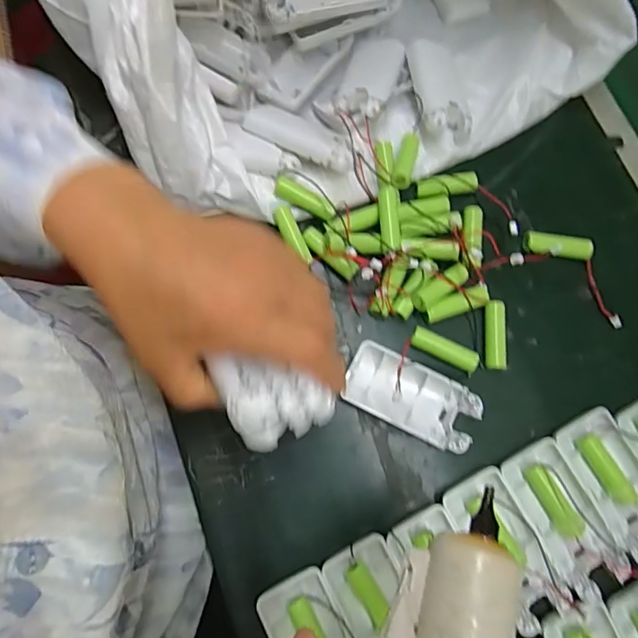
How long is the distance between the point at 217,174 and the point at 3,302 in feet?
0.629

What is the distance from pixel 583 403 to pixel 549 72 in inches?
10.59

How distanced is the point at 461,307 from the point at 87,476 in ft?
0.870

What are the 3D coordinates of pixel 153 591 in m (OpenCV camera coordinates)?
(-0.117, 0.193, 0.330)

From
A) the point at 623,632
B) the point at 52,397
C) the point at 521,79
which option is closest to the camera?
the point at 52,397

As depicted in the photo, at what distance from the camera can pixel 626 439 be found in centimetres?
31.8

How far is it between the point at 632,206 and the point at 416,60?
21.7 centimetres

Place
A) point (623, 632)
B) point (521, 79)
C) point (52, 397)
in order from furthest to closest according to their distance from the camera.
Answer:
point (521, 79) > point (623, 632) > point (52, 397)

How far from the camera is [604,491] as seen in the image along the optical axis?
31.6cm

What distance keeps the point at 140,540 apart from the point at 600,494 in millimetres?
299

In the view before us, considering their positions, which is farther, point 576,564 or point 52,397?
point 576,564

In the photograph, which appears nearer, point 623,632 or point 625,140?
point 623,632

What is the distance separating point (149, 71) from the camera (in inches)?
11.17

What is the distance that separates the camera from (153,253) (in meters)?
0.216

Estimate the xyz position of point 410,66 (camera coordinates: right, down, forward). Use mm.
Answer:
(78, -214, 394)

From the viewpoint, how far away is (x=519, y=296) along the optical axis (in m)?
0.358

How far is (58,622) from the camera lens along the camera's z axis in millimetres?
225

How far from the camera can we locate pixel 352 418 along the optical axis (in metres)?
0.336

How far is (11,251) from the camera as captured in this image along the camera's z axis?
0.278m

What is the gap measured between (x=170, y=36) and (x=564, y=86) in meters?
0.309

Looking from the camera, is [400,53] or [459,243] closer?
[459,243]

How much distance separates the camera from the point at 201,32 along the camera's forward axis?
38.4 cm

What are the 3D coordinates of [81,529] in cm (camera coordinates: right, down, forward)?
(-11.6, 10.3, 22.8)
